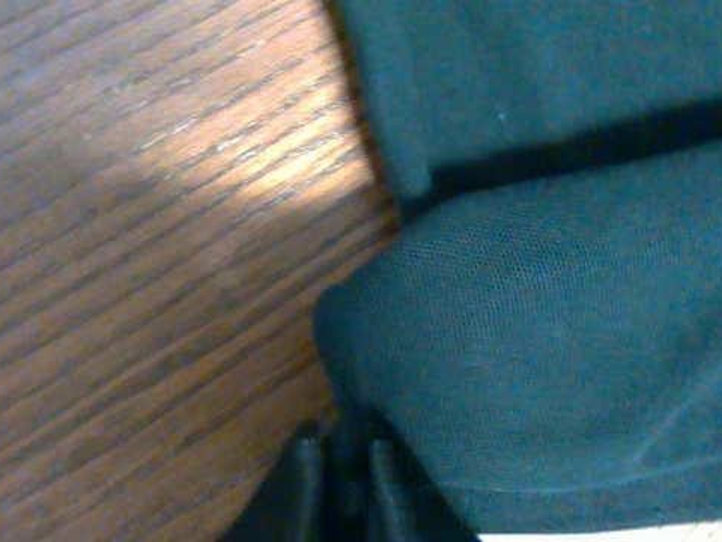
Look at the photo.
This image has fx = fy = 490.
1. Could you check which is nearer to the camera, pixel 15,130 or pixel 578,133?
The closer one is pixel 15,130.
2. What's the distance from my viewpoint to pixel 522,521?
Looks like 4.3 inches.
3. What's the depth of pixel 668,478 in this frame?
Depth: 4.7 inches.
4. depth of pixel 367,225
The depth is 4.5 inches.
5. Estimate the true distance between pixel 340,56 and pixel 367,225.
Best guess: 1.6 inches.
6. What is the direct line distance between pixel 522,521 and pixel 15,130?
About 5.4 inches apart.
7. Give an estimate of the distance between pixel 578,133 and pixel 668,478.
They're about 3.5 inches apart.
